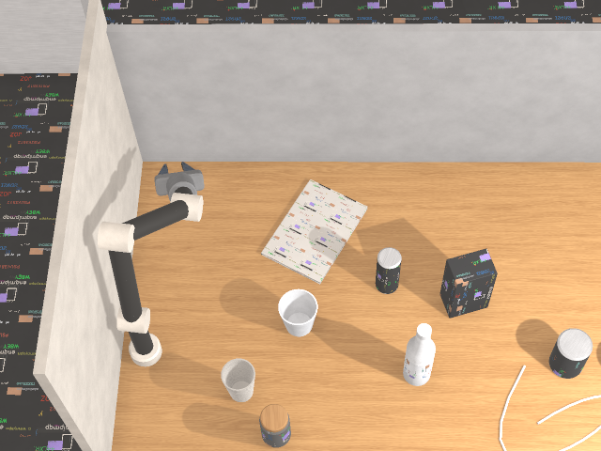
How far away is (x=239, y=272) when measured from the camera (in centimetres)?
251.2

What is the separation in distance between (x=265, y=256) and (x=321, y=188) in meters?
0.22

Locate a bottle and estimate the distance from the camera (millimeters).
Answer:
(419, 356), 2235 millimeters

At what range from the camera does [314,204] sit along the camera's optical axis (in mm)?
2586

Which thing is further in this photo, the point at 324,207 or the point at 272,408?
the point at 324,207

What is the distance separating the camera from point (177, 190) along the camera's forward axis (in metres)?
2.27

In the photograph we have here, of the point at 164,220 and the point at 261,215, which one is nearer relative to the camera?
the point at 164,220

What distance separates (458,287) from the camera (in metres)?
2.31

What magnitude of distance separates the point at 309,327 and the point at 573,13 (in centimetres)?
199.8

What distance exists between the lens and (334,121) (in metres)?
2.51

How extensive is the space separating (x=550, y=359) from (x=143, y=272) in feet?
3.08

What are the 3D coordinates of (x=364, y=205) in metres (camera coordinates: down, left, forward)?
(-0.048, -0.153, 2.581)

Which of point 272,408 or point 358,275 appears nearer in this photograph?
point 272,408

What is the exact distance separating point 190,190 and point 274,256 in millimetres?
330

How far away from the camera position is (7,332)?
10.841 ft

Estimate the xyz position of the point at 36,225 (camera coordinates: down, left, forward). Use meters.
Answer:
(-0.002, 0.848, 3.487)

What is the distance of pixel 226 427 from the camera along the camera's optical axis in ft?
7.65

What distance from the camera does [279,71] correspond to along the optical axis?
2349mm
